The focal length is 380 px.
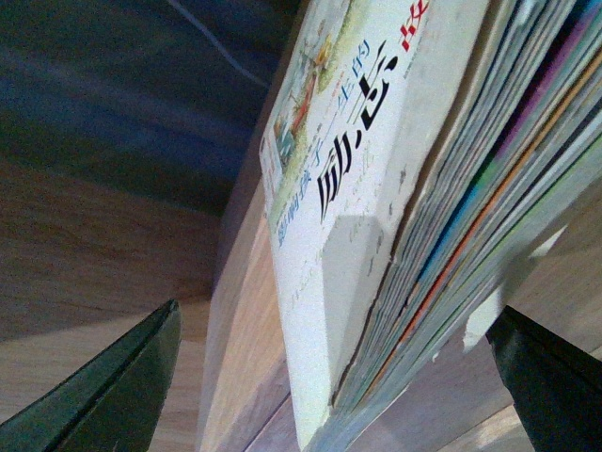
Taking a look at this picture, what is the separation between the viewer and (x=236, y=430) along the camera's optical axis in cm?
20.5

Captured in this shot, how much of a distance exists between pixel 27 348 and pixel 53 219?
5.87 inches

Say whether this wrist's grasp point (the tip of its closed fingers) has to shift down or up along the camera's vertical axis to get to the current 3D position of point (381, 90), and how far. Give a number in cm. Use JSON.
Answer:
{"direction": "up", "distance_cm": 5.7}

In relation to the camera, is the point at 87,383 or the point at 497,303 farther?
the point at 497,303

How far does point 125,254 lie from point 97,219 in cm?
5.8

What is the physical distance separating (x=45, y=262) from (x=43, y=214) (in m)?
0.068

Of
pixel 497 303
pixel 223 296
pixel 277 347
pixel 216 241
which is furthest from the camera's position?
pixel 216 241

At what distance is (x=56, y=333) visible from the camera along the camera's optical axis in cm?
29.4

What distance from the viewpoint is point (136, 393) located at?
78mm

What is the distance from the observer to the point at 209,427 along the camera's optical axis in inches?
9.68

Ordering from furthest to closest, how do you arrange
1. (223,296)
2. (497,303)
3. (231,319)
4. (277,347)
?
(223,296)
(231,319)
(277,347)
(497,303)

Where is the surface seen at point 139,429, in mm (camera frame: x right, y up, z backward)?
(-35, -43, -80)

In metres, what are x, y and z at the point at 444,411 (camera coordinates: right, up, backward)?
(0.083, -0.105, -0.214)

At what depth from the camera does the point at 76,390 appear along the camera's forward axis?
6.7cm

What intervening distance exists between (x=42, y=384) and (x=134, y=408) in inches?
9.81

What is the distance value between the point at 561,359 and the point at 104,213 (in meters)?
0.436

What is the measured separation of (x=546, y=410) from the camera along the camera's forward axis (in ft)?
0.263

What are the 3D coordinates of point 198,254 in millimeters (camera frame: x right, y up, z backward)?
(-116, -28, -424)

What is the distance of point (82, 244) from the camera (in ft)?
1.212

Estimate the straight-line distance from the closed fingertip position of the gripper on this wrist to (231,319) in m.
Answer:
0.181

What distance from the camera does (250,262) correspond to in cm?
25.8

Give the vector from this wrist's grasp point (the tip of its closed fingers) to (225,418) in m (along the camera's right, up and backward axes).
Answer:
(-0.051, -0.086, -0.114)

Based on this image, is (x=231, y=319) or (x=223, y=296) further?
(x=223, y=296)

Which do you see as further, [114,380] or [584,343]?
[584,343]

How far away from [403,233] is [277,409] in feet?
0.511

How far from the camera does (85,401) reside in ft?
0.212

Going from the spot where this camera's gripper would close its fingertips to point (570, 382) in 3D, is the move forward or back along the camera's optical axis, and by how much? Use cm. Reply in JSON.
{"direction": "back", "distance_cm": 2.7}
